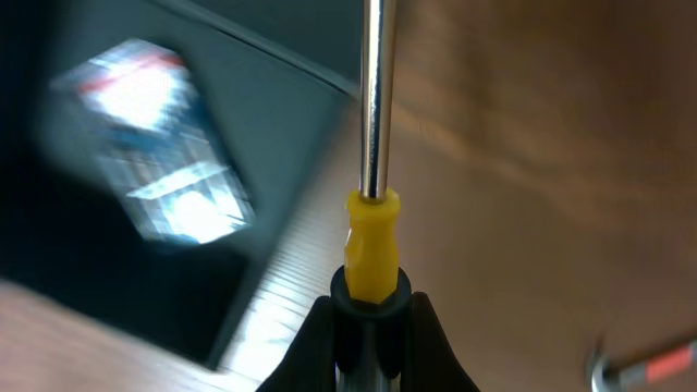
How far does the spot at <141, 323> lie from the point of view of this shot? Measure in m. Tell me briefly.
0.22 m from the camera.
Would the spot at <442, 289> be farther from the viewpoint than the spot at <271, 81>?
yes
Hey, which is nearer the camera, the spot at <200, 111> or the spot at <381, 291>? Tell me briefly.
The spot at <381, 291>.
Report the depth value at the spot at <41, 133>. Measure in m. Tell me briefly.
It's 0.25 m away.
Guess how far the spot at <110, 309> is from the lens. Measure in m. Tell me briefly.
Its depth is about 0.22 m.
